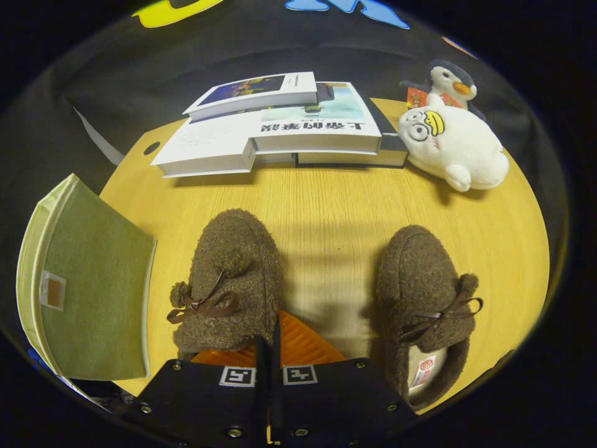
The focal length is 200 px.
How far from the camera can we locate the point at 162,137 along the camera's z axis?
0.46 m

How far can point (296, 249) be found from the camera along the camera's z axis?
0.23 metres

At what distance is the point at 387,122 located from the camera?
28.4cm

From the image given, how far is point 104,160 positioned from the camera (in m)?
0.57

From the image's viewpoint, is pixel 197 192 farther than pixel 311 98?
Yes

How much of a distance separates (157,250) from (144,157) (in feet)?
1.20

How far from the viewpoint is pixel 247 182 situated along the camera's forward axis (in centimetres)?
29.9

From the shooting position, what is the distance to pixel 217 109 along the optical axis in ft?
0.93

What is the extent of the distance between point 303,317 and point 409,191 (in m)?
0.23

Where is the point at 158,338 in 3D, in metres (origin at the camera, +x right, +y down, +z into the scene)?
(-0.178, 0.173, 0.179)

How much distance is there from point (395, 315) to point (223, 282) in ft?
0.45

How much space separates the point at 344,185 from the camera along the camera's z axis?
10.85 inches

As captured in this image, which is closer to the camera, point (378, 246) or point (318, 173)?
point (378, 246)

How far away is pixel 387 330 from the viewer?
0.475 feet

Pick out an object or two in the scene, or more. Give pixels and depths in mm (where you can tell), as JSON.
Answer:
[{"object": "small penguin toy", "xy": [450, 81]}, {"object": "thin brown bow", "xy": [221, 306], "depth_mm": 104}, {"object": "white plush seal", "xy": [453, 147]}]

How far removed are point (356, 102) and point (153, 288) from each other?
0.45m

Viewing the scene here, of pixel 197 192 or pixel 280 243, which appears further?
pixel 197 192

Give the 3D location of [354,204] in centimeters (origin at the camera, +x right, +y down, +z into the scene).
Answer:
(7.3, -2.9, 25.8)
